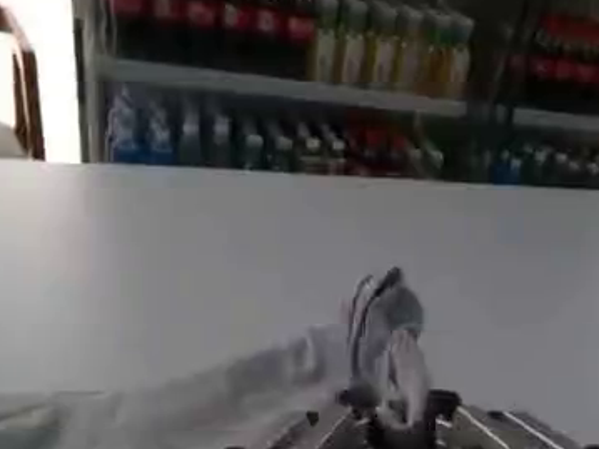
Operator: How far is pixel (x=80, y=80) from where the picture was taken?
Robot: It's roughly 4 feet from the lens.
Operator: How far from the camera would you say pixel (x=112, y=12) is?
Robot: About 4 feet from the camera.
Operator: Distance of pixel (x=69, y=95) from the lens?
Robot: That's 6 feet.
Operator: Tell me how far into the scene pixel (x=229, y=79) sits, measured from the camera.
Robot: Maybe 4 feet.
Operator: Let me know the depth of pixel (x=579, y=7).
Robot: The camera is 5 feet from pixel (x=579, y=7).
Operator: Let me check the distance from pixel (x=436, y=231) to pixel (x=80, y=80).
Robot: Around 3 feet, point to point.
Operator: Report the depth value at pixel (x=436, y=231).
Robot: About 2 feet.
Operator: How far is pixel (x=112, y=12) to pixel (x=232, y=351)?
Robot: About 3 feet.
